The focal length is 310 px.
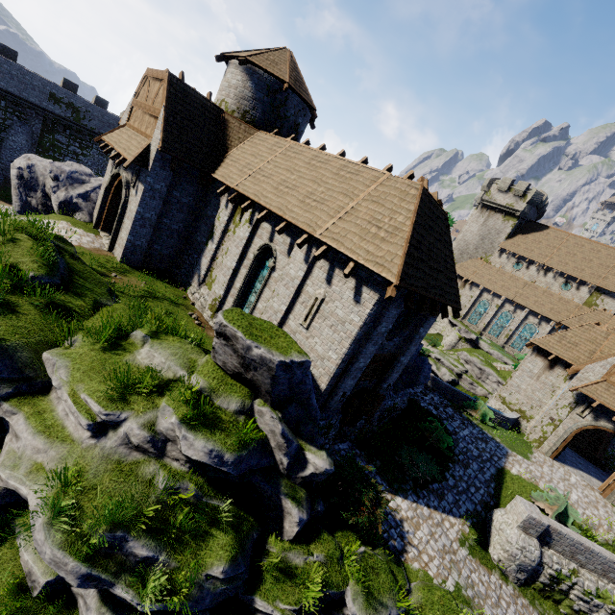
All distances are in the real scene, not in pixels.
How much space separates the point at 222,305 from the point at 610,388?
23.4 m

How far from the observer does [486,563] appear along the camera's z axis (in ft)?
41.9

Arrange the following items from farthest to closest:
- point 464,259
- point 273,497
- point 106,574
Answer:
point 464,259, point 273,497, point 106,574

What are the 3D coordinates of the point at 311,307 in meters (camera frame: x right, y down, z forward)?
(0.16, 0.02, 11.10)

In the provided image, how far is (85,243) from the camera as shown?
16.0 meters

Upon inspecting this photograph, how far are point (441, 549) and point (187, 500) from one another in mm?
10360

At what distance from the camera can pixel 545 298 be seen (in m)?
38.7

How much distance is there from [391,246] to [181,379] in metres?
7.10

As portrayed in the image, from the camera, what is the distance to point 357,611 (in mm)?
7875

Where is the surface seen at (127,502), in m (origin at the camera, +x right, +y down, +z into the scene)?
(-3.87, 4.18, 6.60)

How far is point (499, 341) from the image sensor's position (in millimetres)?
40500

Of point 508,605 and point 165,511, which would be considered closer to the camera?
point 165,511

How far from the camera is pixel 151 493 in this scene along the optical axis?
704 cm

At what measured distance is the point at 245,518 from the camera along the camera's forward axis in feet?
25.6

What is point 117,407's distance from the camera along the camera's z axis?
23.7 ft

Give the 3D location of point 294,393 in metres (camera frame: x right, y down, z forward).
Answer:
(-0.38, 2.53, 9.05)

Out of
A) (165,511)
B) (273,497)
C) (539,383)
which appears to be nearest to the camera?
(165,511)

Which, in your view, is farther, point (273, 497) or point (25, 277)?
point (25, 277)

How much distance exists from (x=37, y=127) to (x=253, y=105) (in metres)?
29.6

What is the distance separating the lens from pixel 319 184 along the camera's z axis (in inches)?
487

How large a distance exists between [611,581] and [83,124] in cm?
5248

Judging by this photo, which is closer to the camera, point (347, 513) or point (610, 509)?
point (347, 513)

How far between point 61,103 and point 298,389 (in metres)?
40.5
